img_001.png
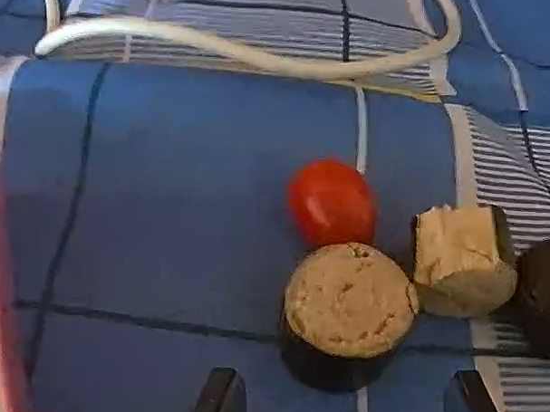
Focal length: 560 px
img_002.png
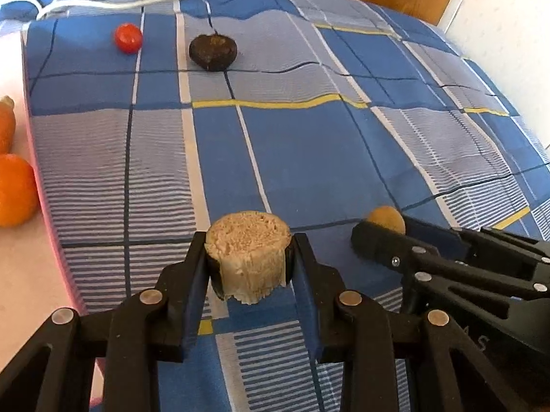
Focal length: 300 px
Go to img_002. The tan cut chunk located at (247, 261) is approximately 28 mm in width.
